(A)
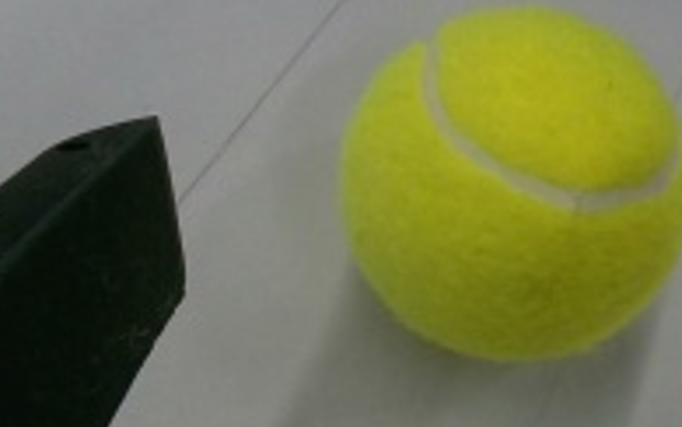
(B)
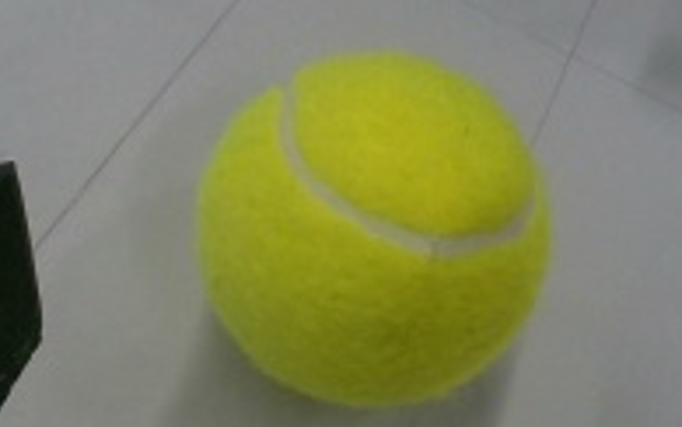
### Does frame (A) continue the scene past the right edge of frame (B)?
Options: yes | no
no

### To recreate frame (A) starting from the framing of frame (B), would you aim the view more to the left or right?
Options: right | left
left

